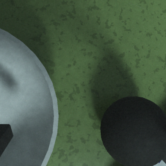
farther target (the ball at pixel (135, 132), point (116, 91)) ... Point (116, 91)
point (15, 25) depth (from camera) ... 14.9 cm
point (165, 2) depth from viewpoint ... 17.4 cm
distance from camera to point (35, 93) ... 13.0 cm
d(point (165, 2), point (35, 93)) ... 17.8 cm
